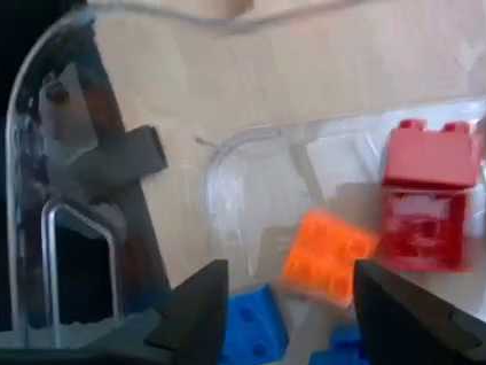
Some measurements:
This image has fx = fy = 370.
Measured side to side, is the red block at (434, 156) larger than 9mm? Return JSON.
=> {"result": true}
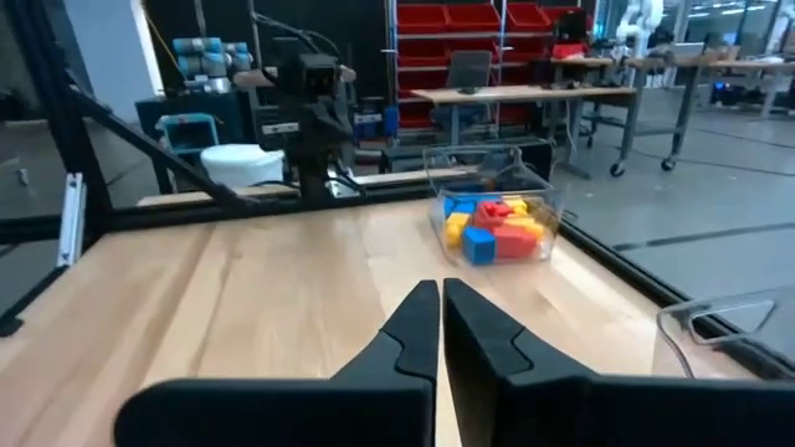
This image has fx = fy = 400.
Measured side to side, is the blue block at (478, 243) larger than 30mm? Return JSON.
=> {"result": true}
